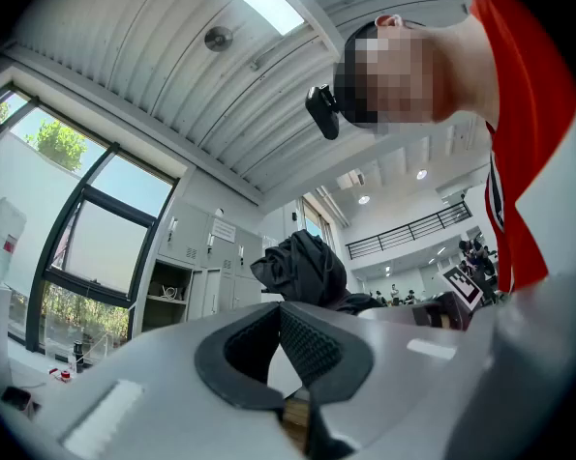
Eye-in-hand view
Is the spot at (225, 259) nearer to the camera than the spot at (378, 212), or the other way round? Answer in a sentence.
Of the spot at (378, 212) and the spot at (225, 259), the camera is closer to the spot at (225, 259).
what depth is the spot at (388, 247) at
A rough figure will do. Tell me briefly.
The scene depth at the spot at (388, 247) is 563 centimeters.
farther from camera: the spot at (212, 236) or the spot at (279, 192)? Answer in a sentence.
Between the spot at (212, 236) and the spot at (279, 192), the object deeper in the scene is the spot at (279, 192).
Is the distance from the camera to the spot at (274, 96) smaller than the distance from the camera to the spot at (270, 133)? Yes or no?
Yes.
